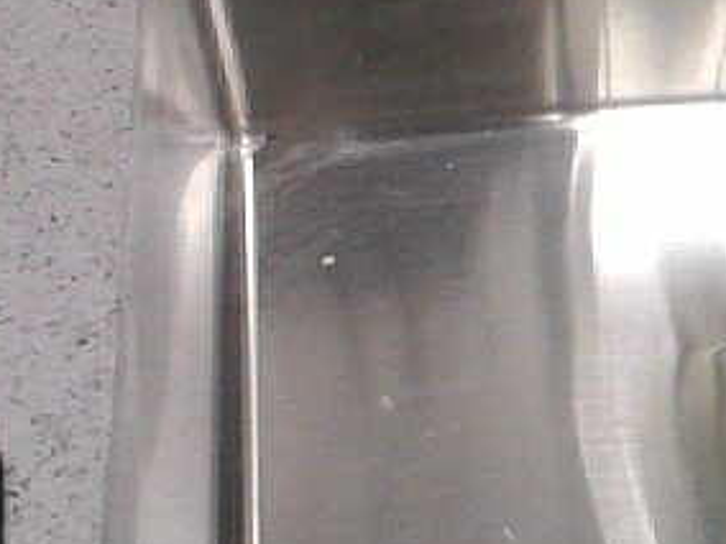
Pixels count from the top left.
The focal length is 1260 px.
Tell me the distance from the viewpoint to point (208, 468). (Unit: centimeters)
47.3

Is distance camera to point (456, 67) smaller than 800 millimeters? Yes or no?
Yes

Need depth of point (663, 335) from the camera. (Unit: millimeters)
544

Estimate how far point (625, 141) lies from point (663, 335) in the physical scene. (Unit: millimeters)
99

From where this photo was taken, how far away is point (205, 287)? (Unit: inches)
19.7

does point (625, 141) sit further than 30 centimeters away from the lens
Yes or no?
Yes

